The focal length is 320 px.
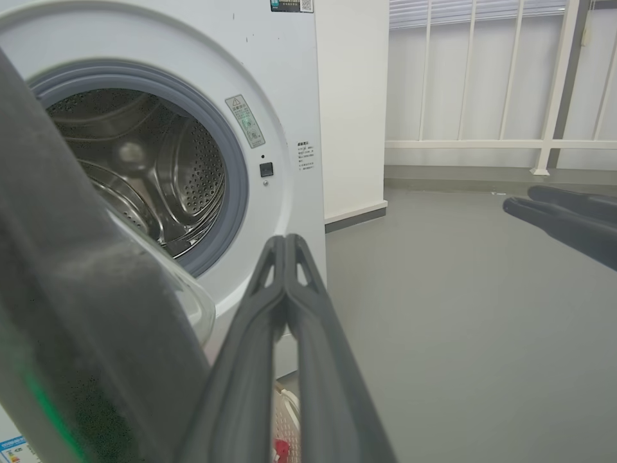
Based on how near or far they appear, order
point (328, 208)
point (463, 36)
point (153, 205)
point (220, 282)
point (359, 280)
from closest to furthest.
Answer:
point (220, 282)
point (153, 205)
point (359, 280)
point (328, 208)
point (463, 36)

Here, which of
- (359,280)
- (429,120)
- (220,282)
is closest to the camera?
(220,282)

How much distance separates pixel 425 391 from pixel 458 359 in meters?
0.127

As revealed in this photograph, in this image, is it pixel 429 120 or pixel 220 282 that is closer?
pixel 220 282

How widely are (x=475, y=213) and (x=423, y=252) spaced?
0.450 meters

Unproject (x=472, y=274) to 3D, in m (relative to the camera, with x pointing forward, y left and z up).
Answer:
(1.025, -0.523, -0.139)

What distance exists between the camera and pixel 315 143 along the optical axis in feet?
1.700

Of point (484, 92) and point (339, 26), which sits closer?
point (339, 26)

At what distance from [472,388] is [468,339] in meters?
0.146

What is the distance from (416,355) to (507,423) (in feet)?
0.696

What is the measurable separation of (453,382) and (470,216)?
3.005ft

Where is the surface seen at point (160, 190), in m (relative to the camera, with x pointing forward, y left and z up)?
(0.803, 0.386, 0.108)

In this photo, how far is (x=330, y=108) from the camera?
1.158 m

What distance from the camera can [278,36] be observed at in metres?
0.432

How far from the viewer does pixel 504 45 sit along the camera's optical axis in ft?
5.238

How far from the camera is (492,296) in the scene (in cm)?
92.8

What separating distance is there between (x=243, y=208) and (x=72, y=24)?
31.8cm

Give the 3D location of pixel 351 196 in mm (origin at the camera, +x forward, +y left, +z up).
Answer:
(1354, -182, 150)

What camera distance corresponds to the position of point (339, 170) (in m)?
1.280

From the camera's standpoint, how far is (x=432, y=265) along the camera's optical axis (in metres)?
1.087

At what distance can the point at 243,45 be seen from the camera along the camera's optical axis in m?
0.416

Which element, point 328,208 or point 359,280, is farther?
point 328,208

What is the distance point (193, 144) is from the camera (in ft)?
2.648
